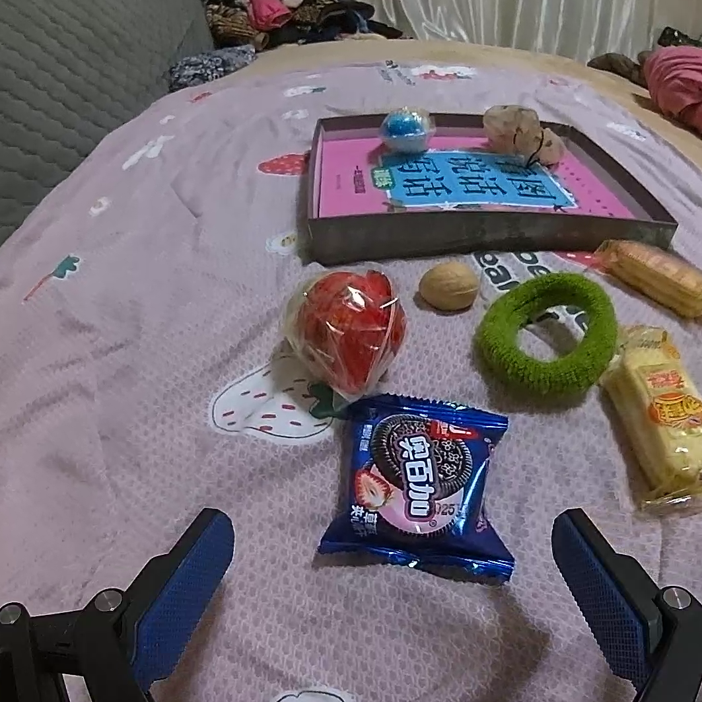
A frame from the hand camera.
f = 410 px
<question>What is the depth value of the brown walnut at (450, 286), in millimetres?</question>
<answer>227mm</answer>
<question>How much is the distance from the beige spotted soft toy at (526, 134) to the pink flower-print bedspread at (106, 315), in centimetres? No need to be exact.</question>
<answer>40cm</answer>
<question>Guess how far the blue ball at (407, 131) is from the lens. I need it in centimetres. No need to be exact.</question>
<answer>33cm</answer>
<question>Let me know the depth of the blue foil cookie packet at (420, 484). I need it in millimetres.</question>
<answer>146mm</answer>
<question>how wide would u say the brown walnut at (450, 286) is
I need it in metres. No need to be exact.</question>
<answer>0.04m</answer>
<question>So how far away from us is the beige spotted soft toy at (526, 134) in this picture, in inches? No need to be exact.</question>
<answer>13in</answer>
